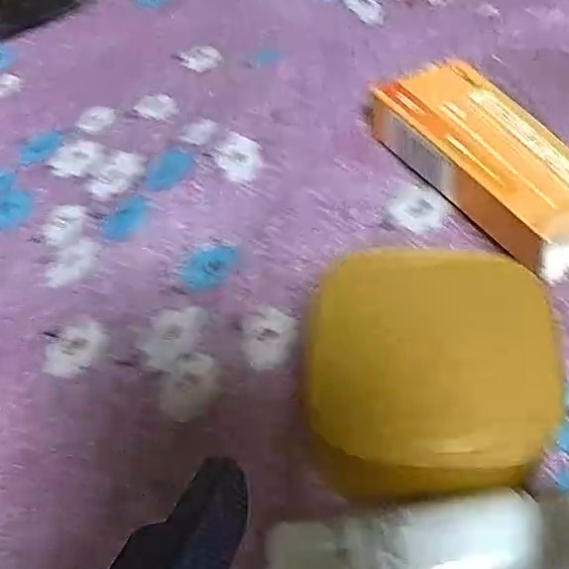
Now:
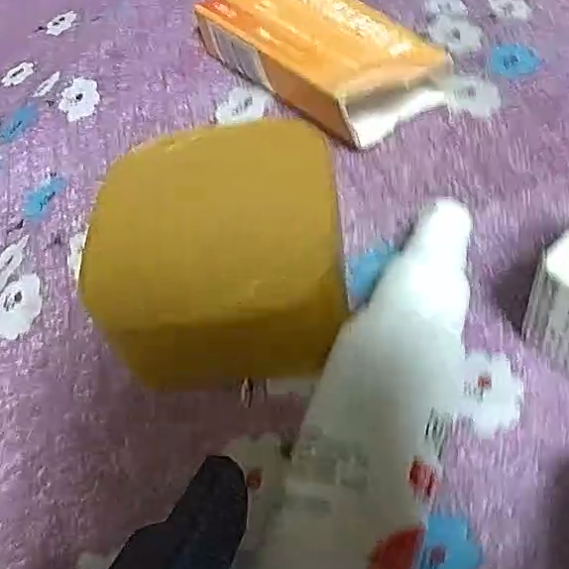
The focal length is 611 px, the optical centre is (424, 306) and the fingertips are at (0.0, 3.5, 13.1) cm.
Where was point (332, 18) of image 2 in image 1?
[521, 141]
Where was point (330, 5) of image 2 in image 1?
[516, 124]
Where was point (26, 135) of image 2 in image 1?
[181, 186]
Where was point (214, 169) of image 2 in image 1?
[451, 303]
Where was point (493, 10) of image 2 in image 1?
out of view
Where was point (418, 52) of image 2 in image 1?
out of view
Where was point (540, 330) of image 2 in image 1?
out of view
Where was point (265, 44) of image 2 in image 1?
[458, 155]
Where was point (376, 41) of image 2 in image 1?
[567, 178]
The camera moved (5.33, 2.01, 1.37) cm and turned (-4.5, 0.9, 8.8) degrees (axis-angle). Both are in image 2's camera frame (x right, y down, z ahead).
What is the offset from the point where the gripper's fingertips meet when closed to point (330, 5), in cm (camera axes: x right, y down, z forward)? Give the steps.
Same point in image 1: (516, 124)
Lens distortion: too large to triangulate
Depth by eye ≈ 20.2 cm
Right of the camera ≈ -3.4 cm
Down from the camera ≈ -11.0 cm
Offset = (right, down, depth) - fingertips = (-3.4, -11.0, 20.2) - (0.0, 3.5, 13.1) = (-3.4, -14.5, 7.1) cm
Between the fingers? no
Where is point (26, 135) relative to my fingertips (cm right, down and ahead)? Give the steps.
Same point in image 1: (181, 186)
Lens distortion: too large to triangulate
Depth by eye ≈ 19.9 cm
Right of the camera ≈ -15.9 cm
Down from the camera ≈ -6.8 cm
Offset = (right, down, depth) - fingertips = (-15.9, -6.8, 19.9) - (0.0, 3.5, 13.1) = (-15.9, -10.3, 6.8) cm
Between the fingers? no
